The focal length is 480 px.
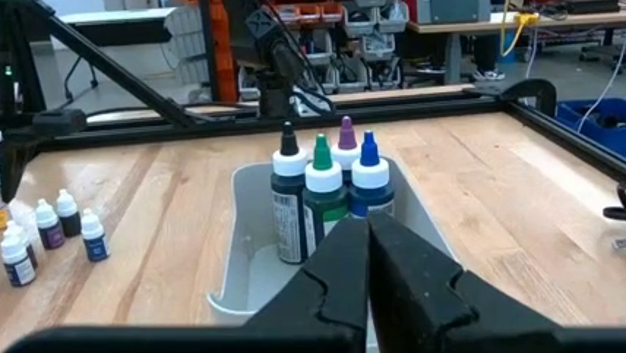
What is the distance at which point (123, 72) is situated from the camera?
0.68m

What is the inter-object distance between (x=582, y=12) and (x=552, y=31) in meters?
0.17

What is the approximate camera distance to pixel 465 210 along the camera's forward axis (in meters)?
0.48

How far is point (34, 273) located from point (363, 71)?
198.2 cm

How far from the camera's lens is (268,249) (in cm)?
42.7

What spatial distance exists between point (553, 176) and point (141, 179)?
492 mm

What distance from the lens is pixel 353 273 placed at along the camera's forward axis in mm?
74

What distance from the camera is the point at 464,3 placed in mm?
2151

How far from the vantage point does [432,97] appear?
0.79 metres

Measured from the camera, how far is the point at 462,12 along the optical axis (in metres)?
2.17

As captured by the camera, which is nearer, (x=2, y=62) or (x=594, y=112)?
(x=2, y=62)

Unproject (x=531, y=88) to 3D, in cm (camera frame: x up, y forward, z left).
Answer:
(14.0, 74.3, -34.9)

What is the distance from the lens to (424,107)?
743mm

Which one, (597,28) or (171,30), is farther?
(171,30)

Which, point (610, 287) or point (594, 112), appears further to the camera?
point (594, 112)

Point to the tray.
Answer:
(244, 264)

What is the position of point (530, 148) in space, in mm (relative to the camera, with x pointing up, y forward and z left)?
(36, 608, -281)

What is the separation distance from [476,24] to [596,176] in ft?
6.04
